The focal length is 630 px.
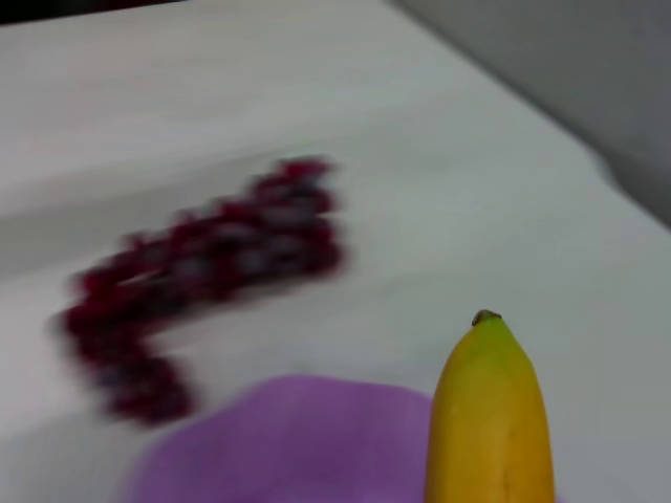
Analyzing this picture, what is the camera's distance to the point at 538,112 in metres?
0.636

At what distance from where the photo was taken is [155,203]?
0.475 meters

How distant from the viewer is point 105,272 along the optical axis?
38.9 centimetres

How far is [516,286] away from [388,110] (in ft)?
0.757

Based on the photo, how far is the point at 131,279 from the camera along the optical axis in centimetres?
38.9

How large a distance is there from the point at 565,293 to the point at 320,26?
41.8cm

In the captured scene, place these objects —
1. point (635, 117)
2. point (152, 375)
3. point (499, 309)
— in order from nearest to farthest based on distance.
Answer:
point (152, 375), point (499, 309), point (635, 117)

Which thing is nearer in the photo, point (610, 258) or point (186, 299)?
point (186, 299)

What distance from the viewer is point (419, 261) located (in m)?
0.466

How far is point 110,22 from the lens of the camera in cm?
66.0

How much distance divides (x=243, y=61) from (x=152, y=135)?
0.151 meters

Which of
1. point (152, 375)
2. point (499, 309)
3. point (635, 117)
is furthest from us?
point (635, 117)

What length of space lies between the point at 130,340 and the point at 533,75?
1.553 ft

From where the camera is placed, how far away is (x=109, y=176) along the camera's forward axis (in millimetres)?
490

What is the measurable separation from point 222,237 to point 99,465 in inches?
5.74

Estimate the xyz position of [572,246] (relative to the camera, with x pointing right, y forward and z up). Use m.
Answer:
(0.181, 0.501, 0.005)

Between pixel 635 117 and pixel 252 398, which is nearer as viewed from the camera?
pixel 252 398

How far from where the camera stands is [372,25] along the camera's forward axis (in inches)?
28.63

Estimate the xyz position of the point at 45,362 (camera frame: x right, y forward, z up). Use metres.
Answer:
(-0.171, 0.370, -0.063)

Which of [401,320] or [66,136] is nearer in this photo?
[401,320]

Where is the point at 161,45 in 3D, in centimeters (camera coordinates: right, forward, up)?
(-18.0, 63.9, 20.7)

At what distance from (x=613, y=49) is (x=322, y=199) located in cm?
31.1

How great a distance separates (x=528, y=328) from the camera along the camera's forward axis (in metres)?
0.436
